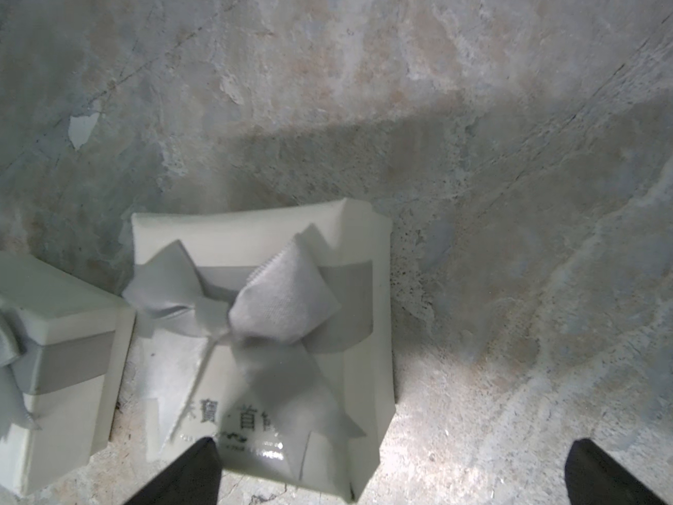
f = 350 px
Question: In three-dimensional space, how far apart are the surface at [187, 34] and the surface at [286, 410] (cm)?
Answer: 16.8 centimeters

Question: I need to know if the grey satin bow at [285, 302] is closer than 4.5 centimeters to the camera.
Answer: no

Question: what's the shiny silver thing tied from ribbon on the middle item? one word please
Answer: bow

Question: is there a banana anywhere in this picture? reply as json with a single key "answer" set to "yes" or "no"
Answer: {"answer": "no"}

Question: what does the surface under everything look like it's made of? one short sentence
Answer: it looks like stone or marble with pale veins.

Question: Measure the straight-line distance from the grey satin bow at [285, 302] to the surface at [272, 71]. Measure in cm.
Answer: 11.3 centimeters

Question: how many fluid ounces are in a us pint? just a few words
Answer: 16 fluid ounces

